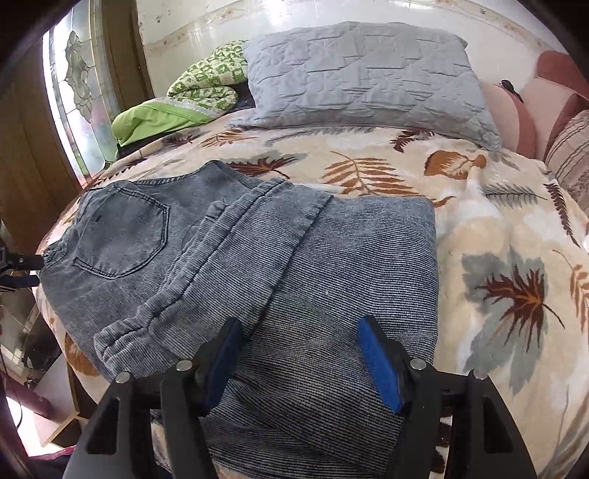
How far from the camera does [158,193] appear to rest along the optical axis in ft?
0.75

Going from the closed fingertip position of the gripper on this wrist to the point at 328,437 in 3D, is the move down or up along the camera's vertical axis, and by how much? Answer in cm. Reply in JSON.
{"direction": "down", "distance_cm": 4.5}

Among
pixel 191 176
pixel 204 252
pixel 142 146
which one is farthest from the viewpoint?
pixel 142 146

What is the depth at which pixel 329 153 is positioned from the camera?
12.71 inches

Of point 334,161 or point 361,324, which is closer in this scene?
point 361,324

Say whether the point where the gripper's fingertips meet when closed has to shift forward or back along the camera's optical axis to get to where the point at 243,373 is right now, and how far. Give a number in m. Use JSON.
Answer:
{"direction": "back", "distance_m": 0.024}

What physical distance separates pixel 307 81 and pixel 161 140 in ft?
1.41

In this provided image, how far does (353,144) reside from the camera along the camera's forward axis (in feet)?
1.13

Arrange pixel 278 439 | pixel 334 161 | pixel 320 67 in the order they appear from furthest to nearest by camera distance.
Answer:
pixel 320 67 → pixel 334 161 → pixel 278 439

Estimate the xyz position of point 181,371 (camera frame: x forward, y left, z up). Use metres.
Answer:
(0.066, 0.042, -0.040)

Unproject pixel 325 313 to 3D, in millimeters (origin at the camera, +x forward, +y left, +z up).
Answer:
(122, -15, -29)

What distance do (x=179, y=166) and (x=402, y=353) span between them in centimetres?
44.1

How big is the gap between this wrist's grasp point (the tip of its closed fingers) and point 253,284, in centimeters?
3.6

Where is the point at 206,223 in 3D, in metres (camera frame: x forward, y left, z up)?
(0.172, 0.075, 0.030)

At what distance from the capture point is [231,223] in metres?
0.17

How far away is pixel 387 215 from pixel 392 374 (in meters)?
0.12

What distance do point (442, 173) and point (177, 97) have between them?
2.340 feet

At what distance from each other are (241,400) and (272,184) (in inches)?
6.81

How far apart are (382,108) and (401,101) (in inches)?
1.79

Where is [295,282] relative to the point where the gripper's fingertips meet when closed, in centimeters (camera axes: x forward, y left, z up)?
(0.6, 0.3, 2.3)

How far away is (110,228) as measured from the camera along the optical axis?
0.19 m

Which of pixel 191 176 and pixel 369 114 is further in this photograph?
pixel 369 114

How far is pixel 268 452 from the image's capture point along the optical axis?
0.250 feet

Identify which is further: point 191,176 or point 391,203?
point 191,176

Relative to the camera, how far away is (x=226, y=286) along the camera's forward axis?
137 mm

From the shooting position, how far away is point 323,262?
0.463 feet

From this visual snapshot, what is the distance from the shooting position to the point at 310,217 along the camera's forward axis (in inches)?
6.50
